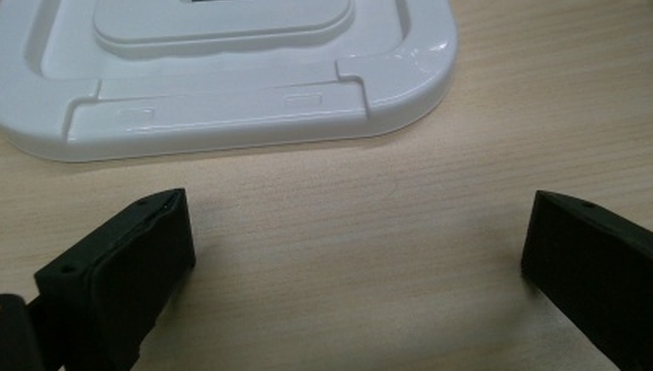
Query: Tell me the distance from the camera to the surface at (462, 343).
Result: That's 9.2 centimetres.
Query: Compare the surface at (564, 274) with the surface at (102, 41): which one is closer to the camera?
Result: The surface at (564, 274) sits closer.
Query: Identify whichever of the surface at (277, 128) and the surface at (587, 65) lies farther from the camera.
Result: The surface at (587, 65) is farther.
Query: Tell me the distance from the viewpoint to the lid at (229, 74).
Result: That's 12.0 centimetres.
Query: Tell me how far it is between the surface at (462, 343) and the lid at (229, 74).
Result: It's about 11.2 centimetres.
